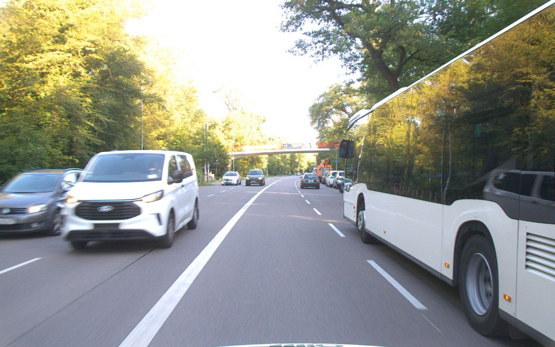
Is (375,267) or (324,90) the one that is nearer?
(375,267)

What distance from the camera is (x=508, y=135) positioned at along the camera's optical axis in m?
9.17

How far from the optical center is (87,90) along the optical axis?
2966cm

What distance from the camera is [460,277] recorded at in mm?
5128

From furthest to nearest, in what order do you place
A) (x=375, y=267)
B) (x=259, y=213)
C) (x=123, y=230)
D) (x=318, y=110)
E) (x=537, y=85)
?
(x=318, y=110) → (x=259, y=213) → (x=123, y=230) → (x=375, y=267) → (x=537, y=85)

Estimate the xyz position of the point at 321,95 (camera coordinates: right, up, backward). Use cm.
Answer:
(628, 1152, -7472)

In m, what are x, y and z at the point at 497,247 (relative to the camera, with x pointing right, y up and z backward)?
(2.08, -0.71, -4.51)

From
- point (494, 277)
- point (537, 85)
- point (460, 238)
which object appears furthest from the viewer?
point (537, 85)

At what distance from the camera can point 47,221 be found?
455 inches

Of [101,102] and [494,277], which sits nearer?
[494,277]

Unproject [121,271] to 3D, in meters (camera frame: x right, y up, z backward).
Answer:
(-2.46, -1.47, -7.14)

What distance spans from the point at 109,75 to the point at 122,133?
9.04m

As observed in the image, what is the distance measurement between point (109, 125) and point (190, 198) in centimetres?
2585

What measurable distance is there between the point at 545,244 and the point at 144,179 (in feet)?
27.1

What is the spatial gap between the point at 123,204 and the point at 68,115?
76.3 feet

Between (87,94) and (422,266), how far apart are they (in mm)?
26005

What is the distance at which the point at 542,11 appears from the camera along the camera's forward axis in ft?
12.5

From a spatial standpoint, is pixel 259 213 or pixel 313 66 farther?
pixel 313 66

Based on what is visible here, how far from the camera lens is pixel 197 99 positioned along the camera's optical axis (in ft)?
235

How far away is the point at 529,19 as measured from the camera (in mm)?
3999

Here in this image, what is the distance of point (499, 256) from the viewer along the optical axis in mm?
4414

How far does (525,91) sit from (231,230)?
25.6ft

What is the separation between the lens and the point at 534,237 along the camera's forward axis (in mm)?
3700
